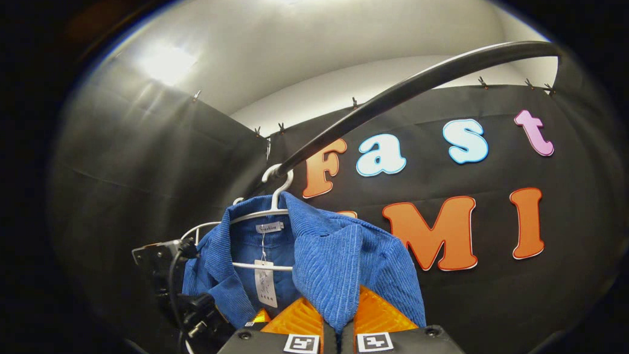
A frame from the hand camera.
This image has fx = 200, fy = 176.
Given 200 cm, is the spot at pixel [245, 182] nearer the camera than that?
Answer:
yep
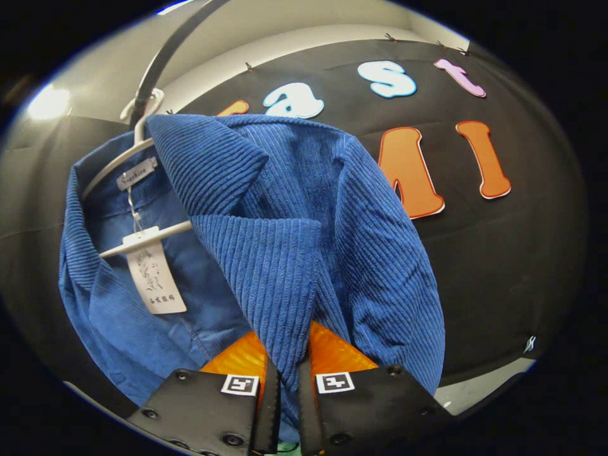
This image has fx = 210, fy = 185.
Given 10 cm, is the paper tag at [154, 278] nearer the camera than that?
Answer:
nope
